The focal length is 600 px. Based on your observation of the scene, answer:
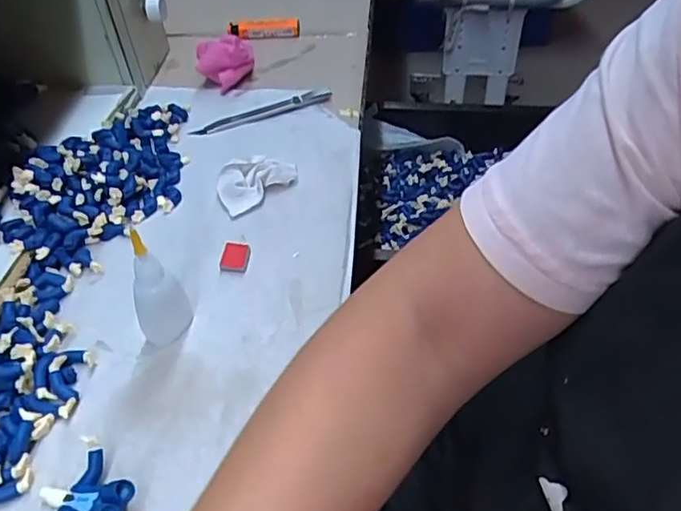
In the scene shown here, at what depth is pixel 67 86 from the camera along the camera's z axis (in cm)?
56.3

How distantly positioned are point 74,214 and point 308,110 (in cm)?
23.1

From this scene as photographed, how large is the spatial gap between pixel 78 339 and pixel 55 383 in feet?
0.125

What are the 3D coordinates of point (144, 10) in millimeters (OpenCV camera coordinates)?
(-181, -227, 553)

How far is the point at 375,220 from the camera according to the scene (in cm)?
76.4

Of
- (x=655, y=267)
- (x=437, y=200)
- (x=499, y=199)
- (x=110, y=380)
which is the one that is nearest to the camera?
(x=655, y=267)

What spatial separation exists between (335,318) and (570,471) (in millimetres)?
127

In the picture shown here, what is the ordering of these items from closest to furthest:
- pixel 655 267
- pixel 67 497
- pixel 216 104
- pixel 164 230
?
pixel 655 267 < pixel 67 497 < pixel 164 230 < pixel 216 104

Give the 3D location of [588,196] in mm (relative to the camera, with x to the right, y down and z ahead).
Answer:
(100, -24, 242)

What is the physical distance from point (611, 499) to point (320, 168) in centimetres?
33.0

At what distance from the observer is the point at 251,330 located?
0.390 m

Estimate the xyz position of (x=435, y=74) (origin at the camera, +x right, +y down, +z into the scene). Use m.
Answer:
(0.279, -0.534, 1.762)

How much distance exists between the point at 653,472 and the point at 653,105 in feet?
0.454

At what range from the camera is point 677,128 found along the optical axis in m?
0.222

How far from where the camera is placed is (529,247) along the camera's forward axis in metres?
0.253

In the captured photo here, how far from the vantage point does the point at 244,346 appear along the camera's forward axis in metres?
0.381

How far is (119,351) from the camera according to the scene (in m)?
0.383

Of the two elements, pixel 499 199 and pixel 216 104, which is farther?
pixel 216 104

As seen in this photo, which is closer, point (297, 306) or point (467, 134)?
point (297, 306)

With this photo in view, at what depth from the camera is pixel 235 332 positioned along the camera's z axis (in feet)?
1.273

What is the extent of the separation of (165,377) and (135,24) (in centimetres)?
35.6

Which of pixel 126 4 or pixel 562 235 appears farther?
pixel 126 4

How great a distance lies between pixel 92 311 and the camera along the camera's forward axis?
0.406m
